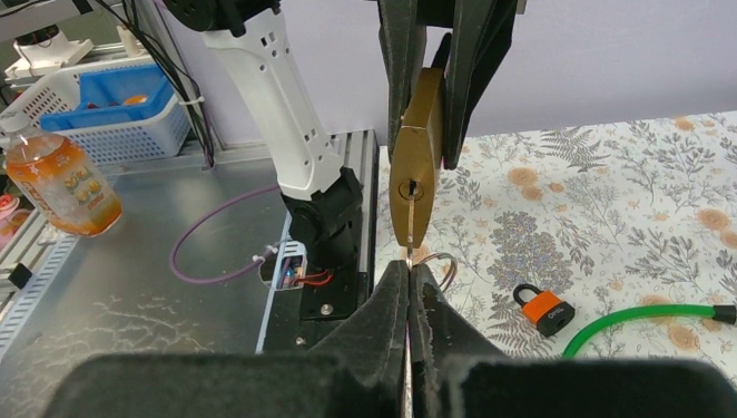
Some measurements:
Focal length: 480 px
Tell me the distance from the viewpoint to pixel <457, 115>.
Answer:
~18.8cm
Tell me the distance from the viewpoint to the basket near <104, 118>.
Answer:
~87.0cm
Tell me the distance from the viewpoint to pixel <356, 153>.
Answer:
~84.3cm
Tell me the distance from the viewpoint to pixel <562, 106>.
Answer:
~83.7cm
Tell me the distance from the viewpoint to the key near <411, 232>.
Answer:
~18.9cm
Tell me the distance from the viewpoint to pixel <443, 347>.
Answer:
~8.0cm
